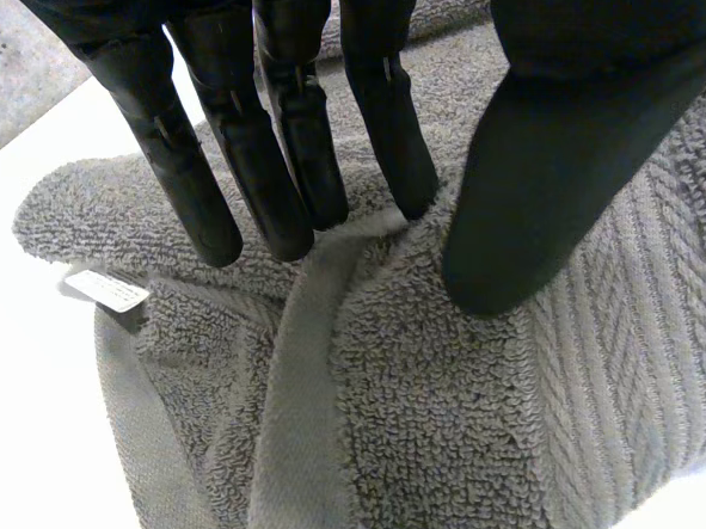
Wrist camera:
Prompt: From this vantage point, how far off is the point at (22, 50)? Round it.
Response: around 0.59 m

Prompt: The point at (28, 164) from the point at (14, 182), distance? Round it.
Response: around 0.03 m

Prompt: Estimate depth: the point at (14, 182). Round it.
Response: around 0.48 m

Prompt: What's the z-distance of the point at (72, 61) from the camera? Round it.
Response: around 0.63 m

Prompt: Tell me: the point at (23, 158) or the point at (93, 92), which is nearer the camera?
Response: the point at (23, 158)

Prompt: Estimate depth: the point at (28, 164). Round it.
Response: around 0.50 m

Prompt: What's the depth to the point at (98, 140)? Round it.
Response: around 0.49 m

